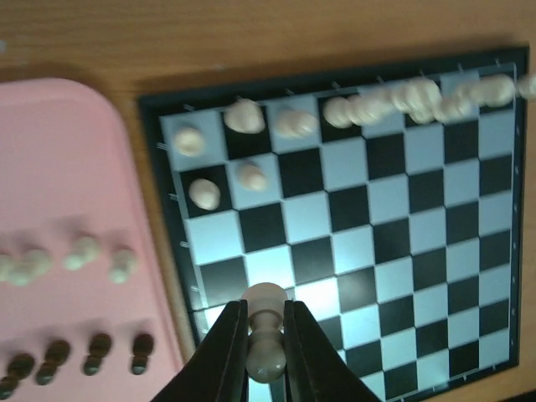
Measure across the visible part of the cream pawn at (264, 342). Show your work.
Real size ≈ 3.0 cm
Opposite edges: (264, 283), (264, 383)
Size in pixels = 383 − 283 = 100 px
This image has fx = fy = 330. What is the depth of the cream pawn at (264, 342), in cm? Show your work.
Distance from the camera = focal length × real size ÷ size in pixels = 330 × 3.0 ÷ 100 = 9.9 cm
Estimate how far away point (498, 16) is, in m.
0.244
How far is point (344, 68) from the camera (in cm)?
21.1
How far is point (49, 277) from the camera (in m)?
0.209
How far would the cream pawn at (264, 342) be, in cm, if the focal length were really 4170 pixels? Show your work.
Distance from the camera = focal length × real size ÷ size in pixels = 4170 × 3.0 ÷ 100 = 125.1 cm
